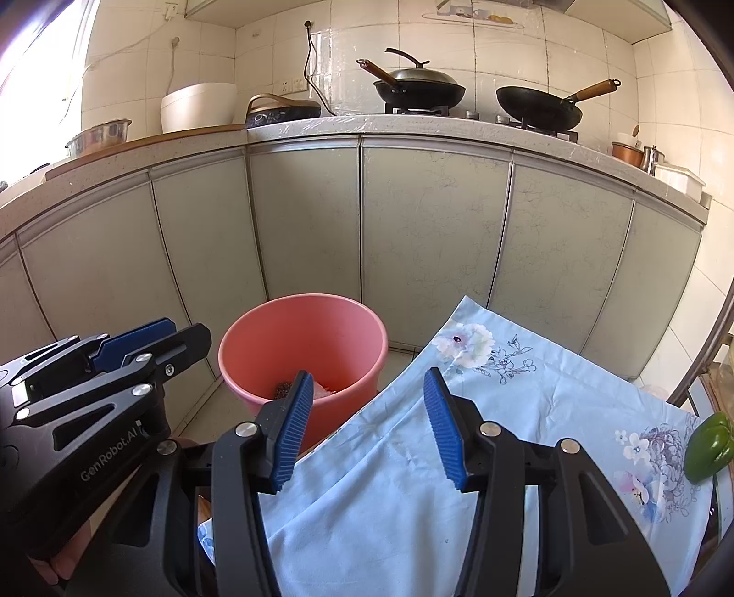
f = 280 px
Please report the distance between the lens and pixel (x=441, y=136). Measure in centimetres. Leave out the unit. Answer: 58.9
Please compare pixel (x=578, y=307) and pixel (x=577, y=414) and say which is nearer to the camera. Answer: pixel (x=577, y=414)
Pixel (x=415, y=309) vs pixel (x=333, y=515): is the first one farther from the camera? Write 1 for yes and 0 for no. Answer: 1
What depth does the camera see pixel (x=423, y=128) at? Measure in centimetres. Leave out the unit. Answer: 58.4
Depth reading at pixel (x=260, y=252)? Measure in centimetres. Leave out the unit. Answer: 94.3
